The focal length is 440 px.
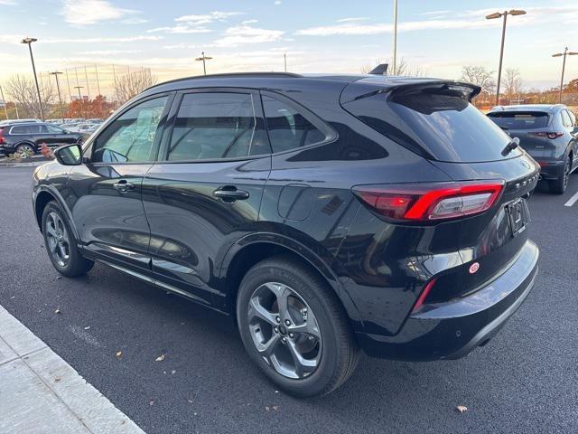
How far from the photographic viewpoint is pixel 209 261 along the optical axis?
113 inches

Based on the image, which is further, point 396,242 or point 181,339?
point 181,339

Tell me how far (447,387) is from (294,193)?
1.51m

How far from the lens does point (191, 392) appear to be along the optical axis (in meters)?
2.67

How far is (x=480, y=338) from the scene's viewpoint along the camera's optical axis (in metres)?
2.19

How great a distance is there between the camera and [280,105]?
2.58 metres

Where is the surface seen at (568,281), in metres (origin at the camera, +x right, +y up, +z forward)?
(2.59, -0.60, 4.12)

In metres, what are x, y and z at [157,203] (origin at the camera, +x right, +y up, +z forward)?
(-0.92, 0.09, 3.12)

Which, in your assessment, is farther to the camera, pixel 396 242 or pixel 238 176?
pixel 238 176

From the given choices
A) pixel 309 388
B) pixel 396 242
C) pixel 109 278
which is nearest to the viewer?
pixel 396 242

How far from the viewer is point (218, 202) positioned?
2705 mm

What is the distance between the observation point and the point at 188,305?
3.88 m

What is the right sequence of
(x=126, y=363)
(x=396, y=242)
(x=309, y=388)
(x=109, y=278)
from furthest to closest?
(x=109, y=278) > (x=126, y=363) > (x=309, y=388) > (x=396, y=242)

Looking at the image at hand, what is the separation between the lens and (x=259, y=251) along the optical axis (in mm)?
2664

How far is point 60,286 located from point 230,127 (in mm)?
2724

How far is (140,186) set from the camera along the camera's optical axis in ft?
10.6

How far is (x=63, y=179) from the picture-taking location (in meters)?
4.11

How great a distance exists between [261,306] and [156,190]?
3.73 feet

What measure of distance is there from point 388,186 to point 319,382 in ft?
3.83

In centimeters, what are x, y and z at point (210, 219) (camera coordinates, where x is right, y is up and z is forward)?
(-49, -1, 277)

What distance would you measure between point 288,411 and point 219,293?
84cm

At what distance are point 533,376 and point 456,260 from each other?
4.07 ft
